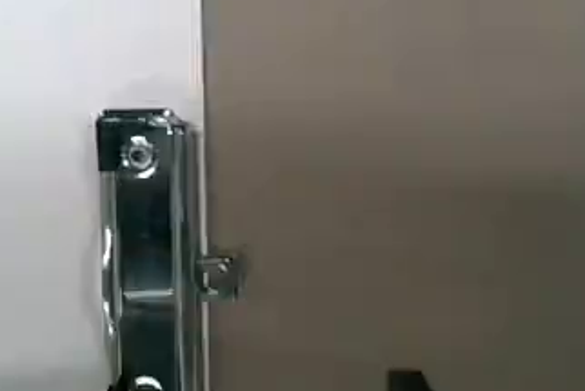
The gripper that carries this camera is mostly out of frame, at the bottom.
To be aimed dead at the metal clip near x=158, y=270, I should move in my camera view up.
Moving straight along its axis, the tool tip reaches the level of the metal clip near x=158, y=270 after 2 inches.
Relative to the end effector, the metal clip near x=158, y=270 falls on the left.
